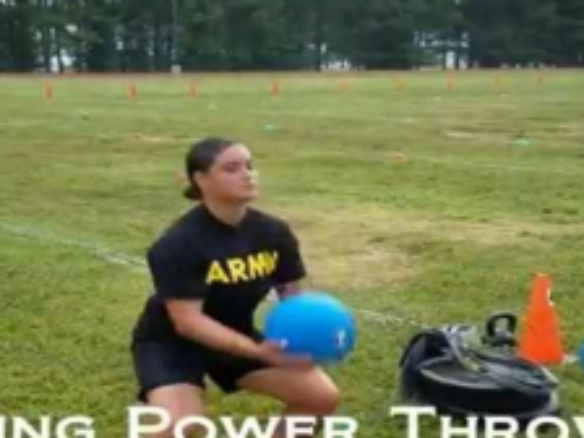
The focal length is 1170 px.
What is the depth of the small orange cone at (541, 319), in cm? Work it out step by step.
Edges: (534, 274), (553, 366)
Actual size: about 35.8 cm
Apparent size = sqrt((553 - 534)^2 + (366 - 274)^2) = 94 px
Depth = focal length * actual size / apparent size = 1170 * 35.8 / 94 = 445.6 cm
